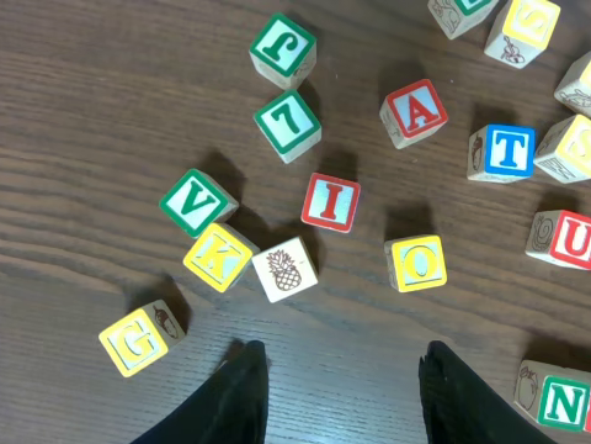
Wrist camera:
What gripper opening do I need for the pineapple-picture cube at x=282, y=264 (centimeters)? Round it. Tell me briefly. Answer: I'd estimate 3 cm.
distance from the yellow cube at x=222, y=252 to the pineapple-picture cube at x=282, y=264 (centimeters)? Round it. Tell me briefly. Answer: About 4 cm, straight-line.
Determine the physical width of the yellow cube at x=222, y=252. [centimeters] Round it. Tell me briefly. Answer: Probably around 3 cm.
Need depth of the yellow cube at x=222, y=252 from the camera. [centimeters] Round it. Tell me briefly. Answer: 23 cm from the camera.
